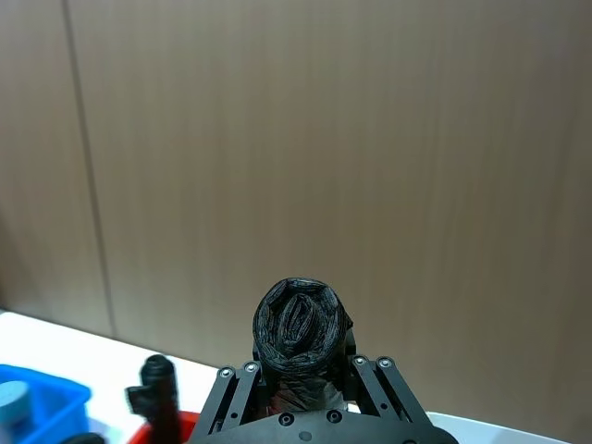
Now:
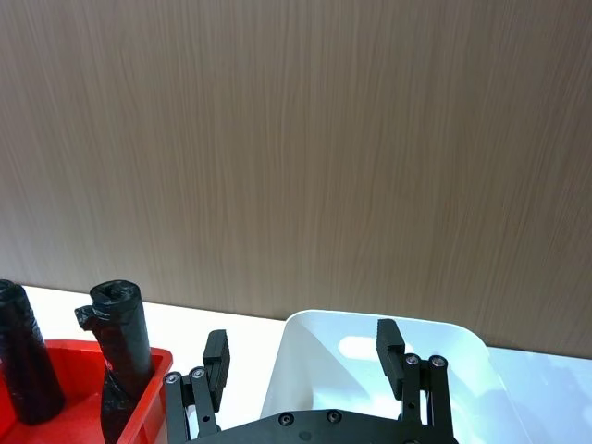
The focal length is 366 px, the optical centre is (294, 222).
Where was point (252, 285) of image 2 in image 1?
hidden
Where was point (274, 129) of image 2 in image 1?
[394, 230]
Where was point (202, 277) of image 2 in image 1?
hidden
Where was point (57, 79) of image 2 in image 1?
[206, 178]
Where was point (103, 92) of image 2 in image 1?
[241, 190]
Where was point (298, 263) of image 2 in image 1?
[407, 357]
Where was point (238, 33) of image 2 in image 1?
[368, 148]
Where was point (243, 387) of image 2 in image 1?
out of view
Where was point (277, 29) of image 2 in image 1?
[405, 146]
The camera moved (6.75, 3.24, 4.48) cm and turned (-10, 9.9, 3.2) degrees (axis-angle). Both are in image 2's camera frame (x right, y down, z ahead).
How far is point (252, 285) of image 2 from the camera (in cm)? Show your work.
Match in image 1: hidden, so can't triangulate
Estimated depth ≈ 53.3 cm
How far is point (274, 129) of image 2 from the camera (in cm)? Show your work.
Match in image 1: (394, 230)
Lens distortion: small
Without the rotation = (394, 230) rotated by (10, -9.9, -3.2) degrees = (328, 163)
Parallax in x = 328 - 274 = 54 px
Pixels from centre = 328 - 294 = 34 px
Depth = (focal length * move right - pixels from centre * move ahead) / parallax = (366 * 6.75 - 34 * 4.48) / 54 = (2470.5 - 152.32) / 54 = 2318.18 / 54 = 42.9 cm
